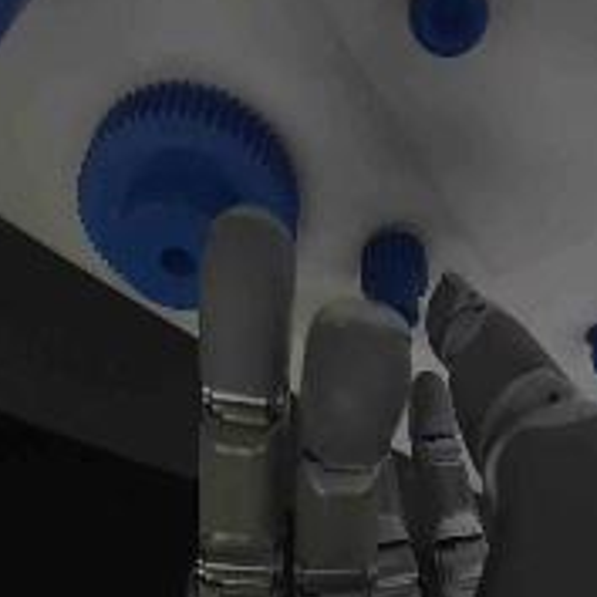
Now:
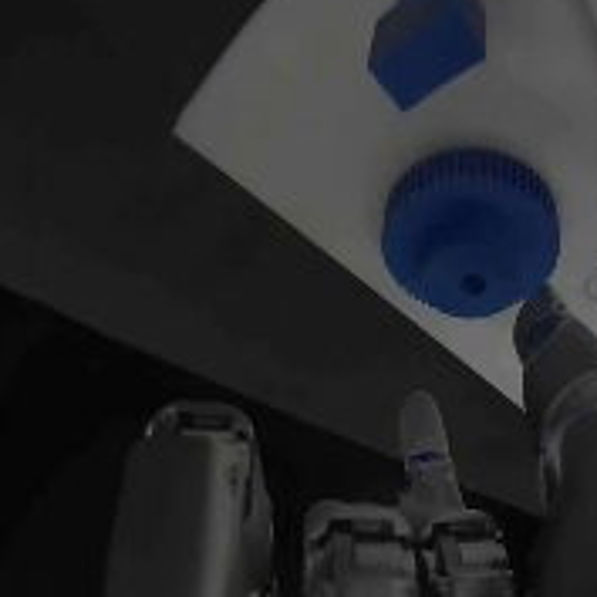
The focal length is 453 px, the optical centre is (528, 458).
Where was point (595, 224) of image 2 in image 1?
[339, 166]
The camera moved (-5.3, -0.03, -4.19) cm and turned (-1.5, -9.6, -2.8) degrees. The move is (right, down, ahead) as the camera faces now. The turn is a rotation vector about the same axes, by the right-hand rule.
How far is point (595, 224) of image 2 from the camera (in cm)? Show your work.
Same point in image 1: (339, 166)
Lens distortion: too large to triangulate
Depth by eye ≈ 15.2 cm
